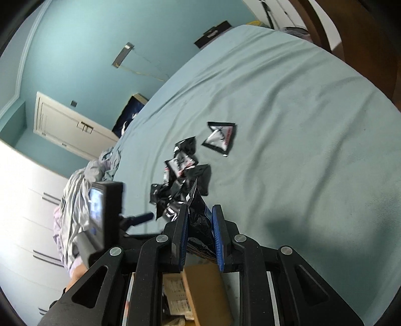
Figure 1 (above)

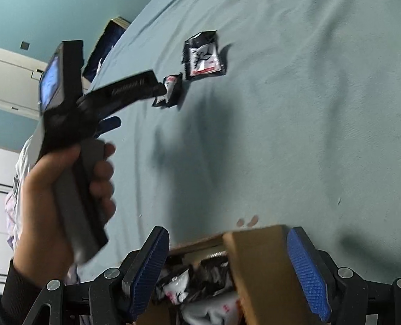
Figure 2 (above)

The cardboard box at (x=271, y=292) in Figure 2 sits 12.1cm from the camera.
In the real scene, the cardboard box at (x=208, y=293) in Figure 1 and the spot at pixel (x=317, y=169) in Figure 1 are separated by 23.0cm, point to point.
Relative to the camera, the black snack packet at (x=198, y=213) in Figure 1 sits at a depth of 12.3cm.
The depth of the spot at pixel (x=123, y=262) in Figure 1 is 5.8cm.
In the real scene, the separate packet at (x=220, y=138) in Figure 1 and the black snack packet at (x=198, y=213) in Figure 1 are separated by 19.2cm, point to point.
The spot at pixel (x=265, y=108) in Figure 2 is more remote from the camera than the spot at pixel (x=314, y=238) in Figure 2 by 6.1cm.
